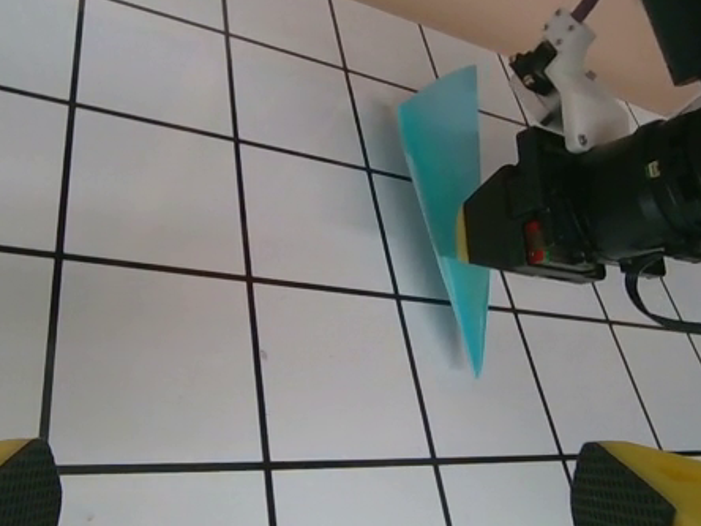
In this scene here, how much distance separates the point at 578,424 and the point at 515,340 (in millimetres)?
66

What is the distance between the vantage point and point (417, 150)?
42.0 cm

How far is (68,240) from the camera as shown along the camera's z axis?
29.7cm

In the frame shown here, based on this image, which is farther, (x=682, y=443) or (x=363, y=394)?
(x=682, y=443)

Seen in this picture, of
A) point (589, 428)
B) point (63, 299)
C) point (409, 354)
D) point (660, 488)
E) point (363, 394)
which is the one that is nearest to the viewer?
point (660, 488)

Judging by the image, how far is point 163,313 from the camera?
0.305 m

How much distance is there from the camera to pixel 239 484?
0.929 feet

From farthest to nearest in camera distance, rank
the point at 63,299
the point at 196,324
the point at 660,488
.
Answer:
the point at 196,324 > the point at 63,299 > the point at 660,488

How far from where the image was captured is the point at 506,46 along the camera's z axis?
655mm

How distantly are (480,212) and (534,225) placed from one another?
4.4cm

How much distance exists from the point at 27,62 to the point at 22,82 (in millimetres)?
16

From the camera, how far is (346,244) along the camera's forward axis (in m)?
0.393

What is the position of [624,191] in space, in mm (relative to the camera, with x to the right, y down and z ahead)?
(122, -32, 285)

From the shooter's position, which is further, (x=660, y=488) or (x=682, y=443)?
(x=682, y=443)

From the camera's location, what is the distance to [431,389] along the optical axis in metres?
0.370

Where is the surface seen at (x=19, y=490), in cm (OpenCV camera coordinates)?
(-4.4, 3.0, 8.1)

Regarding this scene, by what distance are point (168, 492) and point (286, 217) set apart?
0.572ft

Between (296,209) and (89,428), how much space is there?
0.181m

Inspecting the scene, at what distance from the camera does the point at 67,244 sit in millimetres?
295

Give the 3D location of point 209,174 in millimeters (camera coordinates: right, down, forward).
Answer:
(-84, -52, 364)

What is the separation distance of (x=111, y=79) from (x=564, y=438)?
357mm

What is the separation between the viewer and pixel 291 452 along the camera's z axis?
0.304 m

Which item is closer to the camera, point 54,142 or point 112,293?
point 112,293
